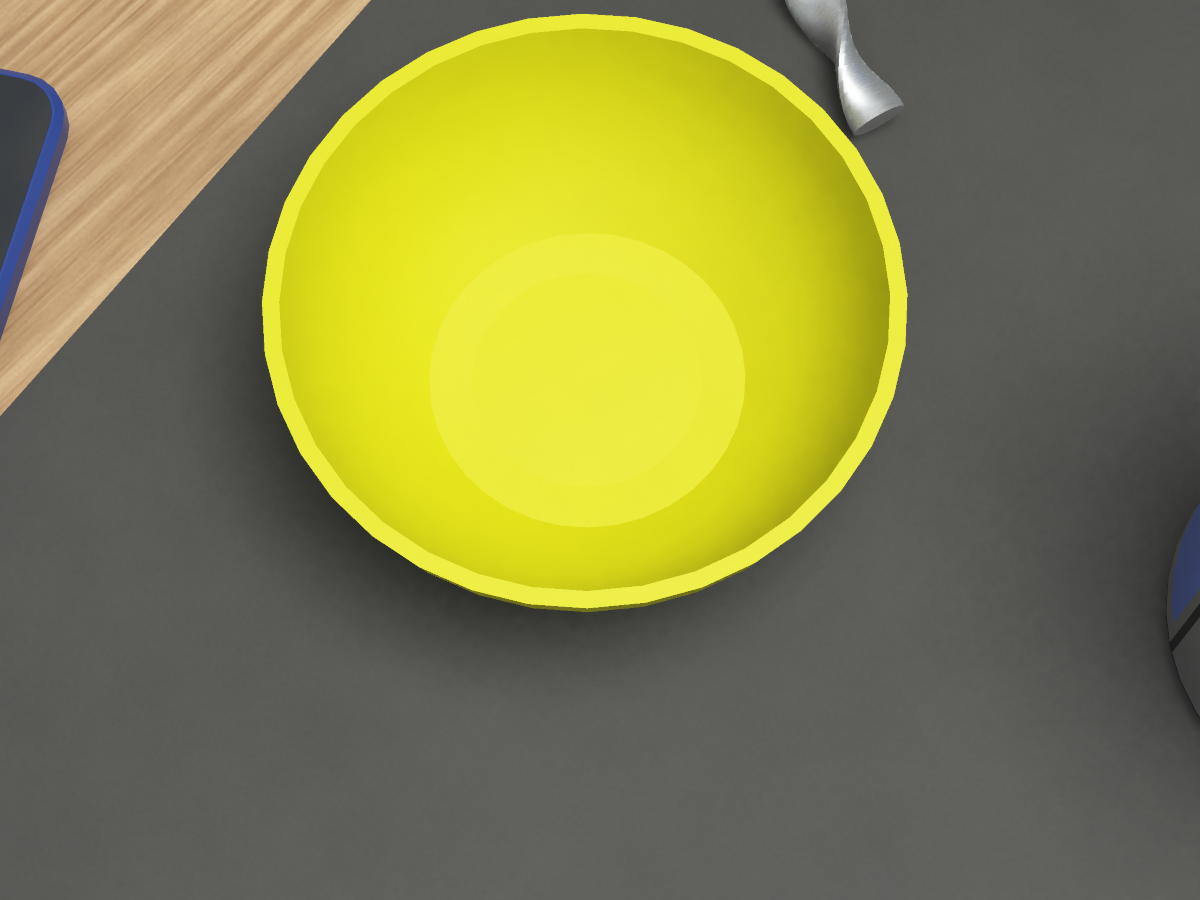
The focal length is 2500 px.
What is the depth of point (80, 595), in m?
0.462
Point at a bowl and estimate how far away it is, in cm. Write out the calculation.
Location: (584, 311)
Endpoints: (365, 529), (802, 92)
Size in pixels = √((802 - 365)² + (529 - 92)²) = 618 px
Physical size ≈ 11.2 cm
Depth = focal length · physical size / size in pixels = 2500 · 11.2 / 618 = 45.3 cm
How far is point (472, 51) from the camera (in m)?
0.453
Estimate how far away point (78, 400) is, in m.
0.475
